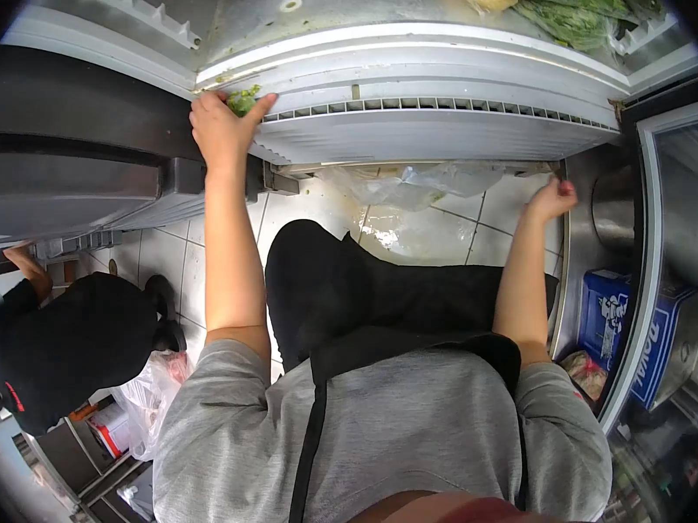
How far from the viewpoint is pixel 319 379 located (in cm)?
19.7

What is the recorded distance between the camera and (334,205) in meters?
0.735

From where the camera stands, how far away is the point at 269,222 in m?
0.775

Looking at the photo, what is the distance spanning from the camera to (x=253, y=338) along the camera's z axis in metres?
0.286

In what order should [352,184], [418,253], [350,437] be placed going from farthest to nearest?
[418,253]
[352,184]
[350,437]

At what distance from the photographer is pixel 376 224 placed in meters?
0.723

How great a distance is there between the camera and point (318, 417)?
0.159 metres

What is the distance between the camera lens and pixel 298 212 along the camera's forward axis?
2.480 ft

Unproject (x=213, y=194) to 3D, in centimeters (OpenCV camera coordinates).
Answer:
(-15.2, -7.6, 26.8)

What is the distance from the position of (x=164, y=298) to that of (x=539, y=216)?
1.033 meters

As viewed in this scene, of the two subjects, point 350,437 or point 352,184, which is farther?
point 352,184

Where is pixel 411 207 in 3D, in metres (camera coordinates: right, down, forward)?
(0.166, -0.142, 0.687)

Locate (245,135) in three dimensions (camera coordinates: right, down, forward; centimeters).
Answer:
(-11.9, -14.6, 26.7)

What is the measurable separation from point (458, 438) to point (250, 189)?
545 mm

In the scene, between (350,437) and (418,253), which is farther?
(418,253)

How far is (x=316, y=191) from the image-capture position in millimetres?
739

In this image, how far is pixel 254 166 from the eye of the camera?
20.65 inches

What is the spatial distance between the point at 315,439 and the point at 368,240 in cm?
61.5

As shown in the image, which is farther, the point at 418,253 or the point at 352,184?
the point at 418,253

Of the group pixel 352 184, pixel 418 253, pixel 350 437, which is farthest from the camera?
pixel 418 253

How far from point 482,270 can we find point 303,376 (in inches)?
17.19

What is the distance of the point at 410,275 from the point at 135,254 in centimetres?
113.6

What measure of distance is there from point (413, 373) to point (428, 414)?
39 mm
